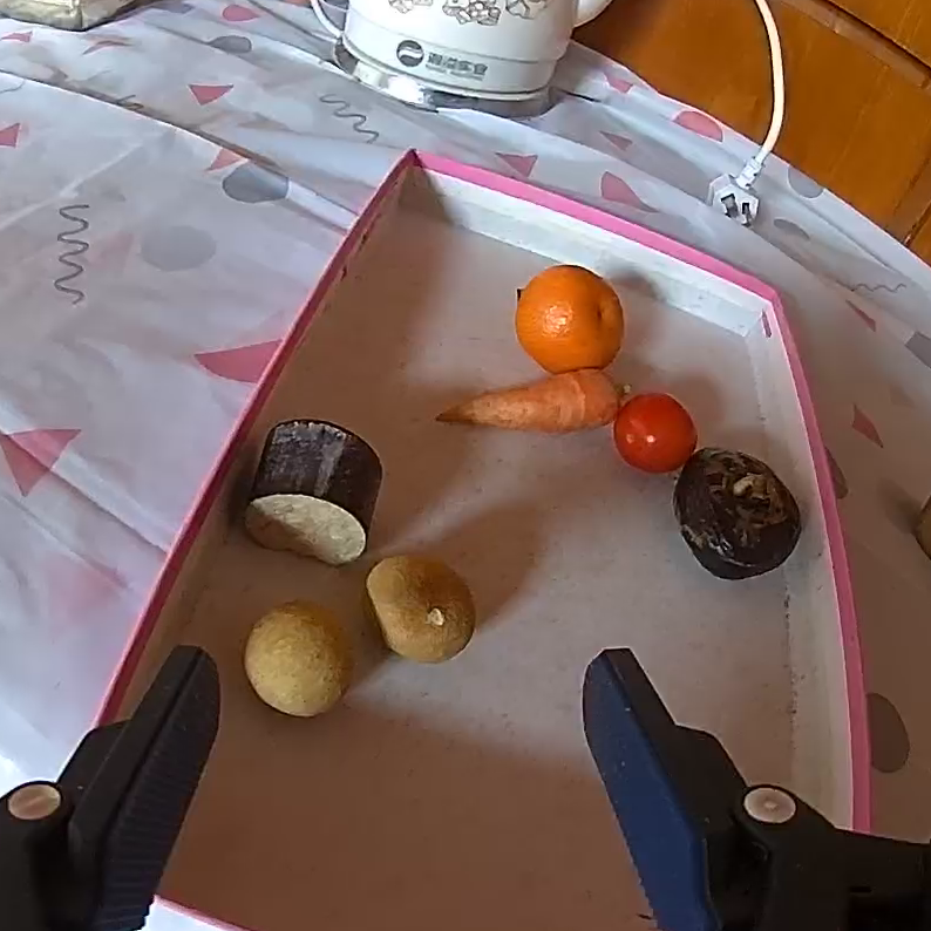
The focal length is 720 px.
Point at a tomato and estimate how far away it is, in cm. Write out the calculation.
Position in the image: (654, 432)
Edges: (655, 393), (655, 473)
Size in the image = 473 − 393 = 80 px
Real size ≈ 2.7 cm
Distance = focal length × real size / size in the image = 720 × 2.7 / 80 = 24.3 cm
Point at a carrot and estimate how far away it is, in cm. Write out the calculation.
Position in the image: (577, 400)
Edges: (455, 423), (619, 392)
Size in the image = √((619 − 455)² + (423 − 392)²) = 167 px
Real size ≈ 5.6 cm
Distance = focal length × real size / size in the image = 720 × 5.6 / 167 = 24.1 cm
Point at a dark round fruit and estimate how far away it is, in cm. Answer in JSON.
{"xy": [740, 522], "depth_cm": 20.9}
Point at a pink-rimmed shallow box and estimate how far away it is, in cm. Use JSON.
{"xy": [427, 834], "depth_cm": 15.4}
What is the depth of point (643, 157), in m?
0.434
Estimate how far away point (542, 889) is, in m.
0.149
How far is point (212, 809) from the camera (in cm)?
14.6
